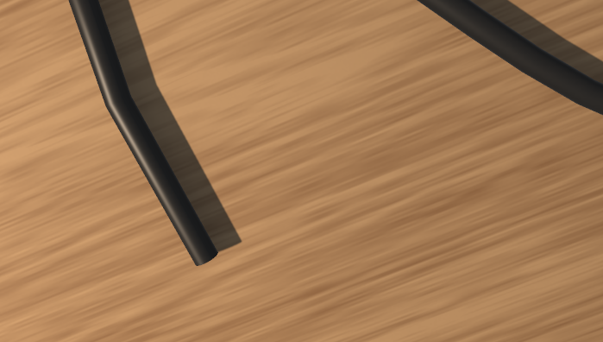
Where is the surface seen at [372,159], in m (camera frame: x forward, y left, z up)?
(0.153, -0.018, 0.003)

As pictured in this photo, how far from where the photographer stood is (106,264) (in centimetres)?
15.8

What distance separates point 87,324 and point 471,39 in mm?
127

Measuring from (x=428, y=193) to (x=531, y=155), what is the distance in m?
0.03

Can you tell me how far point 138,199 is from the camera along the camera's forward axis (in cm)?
15.4

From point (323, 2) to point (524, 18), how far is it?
50 mm

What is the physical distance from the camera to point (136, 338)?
16.3 centimetres

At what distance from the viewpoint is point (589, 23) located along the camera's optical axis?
146mm

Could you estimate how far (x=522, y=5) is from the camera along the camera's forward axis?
145 mm

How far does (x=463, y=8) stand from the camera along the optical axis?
138 millimetres

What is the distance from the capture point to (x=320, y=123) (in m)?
0.15

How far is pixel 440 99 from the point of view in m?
0.15

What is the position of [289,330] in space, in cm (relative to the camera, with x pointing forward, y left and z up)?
(16.4, 0.3, -4.4)

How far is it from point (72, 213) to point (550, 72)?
125 millimetres

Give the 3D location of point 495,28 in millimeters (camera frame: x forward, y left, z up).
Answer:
(139, -45, 33)

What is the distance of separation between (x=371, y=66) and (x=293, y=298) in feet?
0.21

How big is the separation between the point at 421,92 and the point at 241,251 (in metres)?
0.06

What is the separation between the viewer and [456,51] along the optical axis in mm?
147
